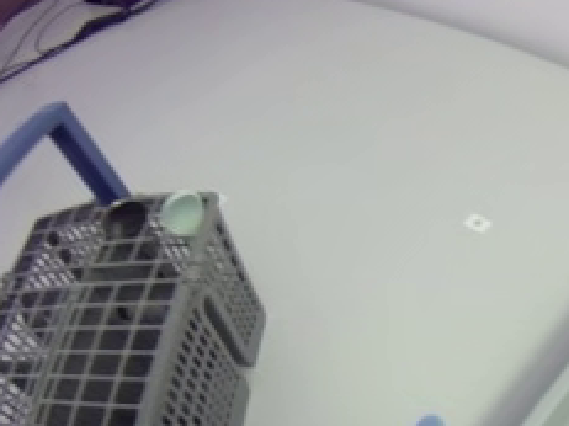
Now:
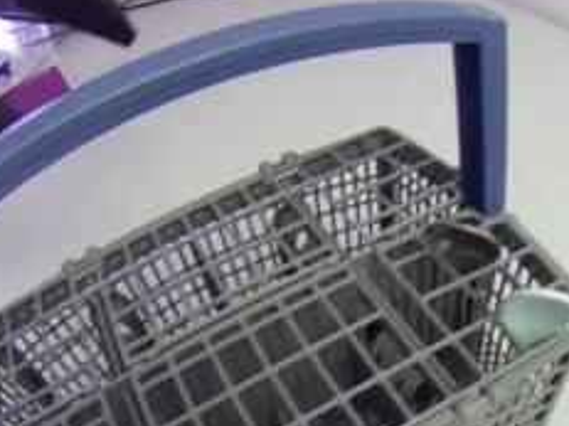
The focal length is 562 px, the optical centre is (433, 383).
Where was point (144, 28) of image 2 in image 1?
[16, 98]
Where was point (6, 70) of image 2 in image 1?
out of view
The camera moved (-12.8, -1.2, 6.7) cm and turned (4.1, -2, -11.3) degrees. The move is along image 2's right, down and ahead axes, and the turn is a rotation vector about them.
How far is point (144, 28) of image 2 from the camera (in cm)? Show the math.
In image 1: (16, 98)
Lens distortion: too large to triangulate
Depth by eye ≈ 62.8 cm
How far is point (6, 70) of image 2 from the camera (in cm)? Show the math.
In image 1: out of view, so can't triangulate
Depth by eye ≈ 58.2 cm
